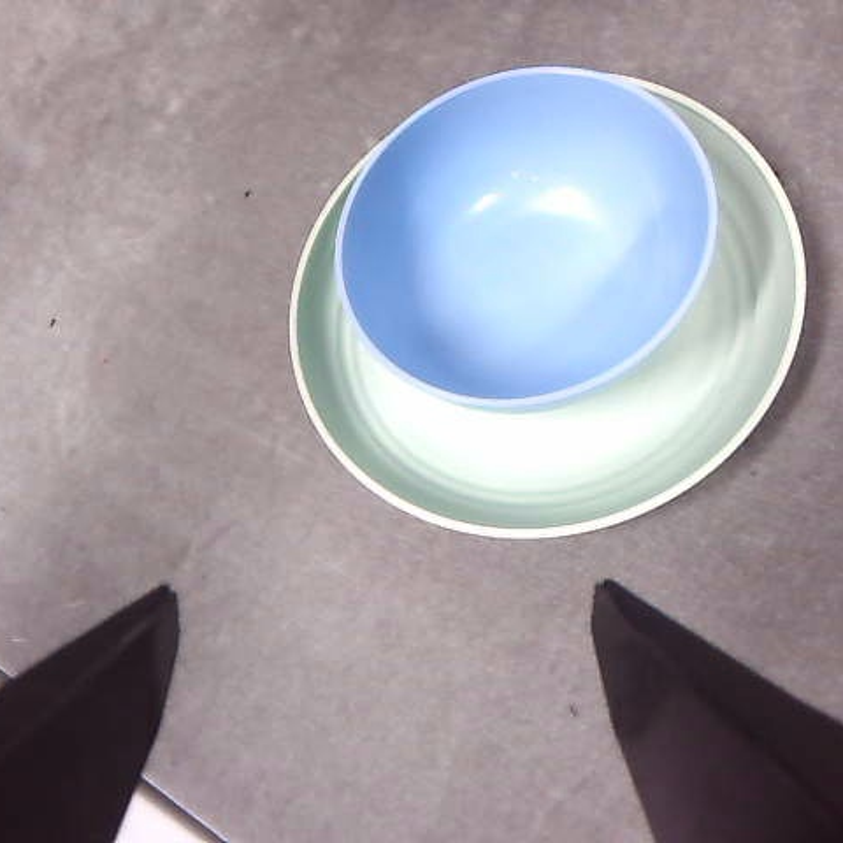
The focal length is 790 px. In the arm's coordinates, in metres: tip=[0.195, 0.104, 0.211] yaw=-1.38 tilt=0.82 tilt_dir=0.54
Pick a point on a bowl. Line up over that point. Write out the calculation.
Bowl: at (529, 230)
Going straight down, the gripper lands at: (561, 690)
Offset right in the image: about 0.003 m
Offset up in the image: about 0.193 m
Image right, in the arm's axes = (cos(yaw), sin(yaw)) = (cos(-1.38), sin(-1.38)) = (0.190, -0.982)
Image up, in the arm's axes = (-sin(yaw), cos(yaw)) = (0.982, 0.190)
Move = offset right * image right + offset up * image up = 0.003 * (0.190, -0.982) + 0.193 * (0.982, 0.190) = (0.190, 0.034) m
Target = tip + move = (0.195, 0.104) + (0.190, 0.034) = (0.385, 0.138) m
Distance to move = sqrt(0.190^2 + 0.034^2) = 0.193 m
Lined up already (within 0.02 m)? 0.193 >= 0.02, so no
